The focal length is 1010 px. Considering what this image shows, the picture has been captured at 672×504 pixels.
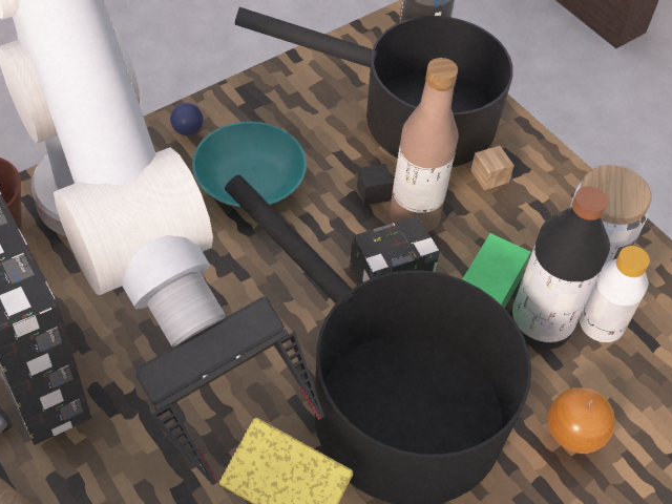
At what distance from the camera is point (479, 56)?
1276mm

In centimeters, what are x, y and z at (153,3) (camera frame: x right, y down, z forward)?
(-43.1, -58.7, 239.3)

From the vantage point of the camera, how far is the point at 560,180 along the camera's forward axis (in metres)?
1.235

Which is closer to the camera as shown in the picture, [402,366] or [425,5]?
[402,366]

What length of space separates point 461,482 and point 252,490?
0.683 ft

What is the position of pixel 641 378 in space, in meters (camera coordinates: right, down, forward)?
(0.322, 0.134, 1.075)

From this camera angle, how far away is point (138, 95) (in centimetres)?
102.5

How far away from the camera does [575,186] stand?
1.231 meters

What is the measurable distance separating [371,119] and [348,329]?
32.8 cm

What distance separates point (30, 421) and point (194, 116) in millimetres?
434

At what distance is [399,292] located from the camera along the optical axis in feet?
3.352

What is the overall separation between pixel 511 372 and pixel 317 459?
230mm

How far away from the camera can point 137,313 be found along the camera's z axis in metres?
1.087

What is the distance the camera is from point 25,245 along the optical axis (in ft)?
2.890

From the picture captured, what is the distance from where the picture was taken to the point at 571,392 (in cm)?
100.0

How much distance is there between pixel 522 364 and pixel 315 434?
21.7 cm

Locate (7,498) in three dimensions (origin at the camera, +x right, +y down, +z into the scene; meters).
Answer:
(-0.302, 0.227, 0.930)

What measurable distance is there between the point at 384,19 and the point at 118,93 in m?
0.598

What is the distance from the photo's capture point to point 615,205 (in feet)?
3.554
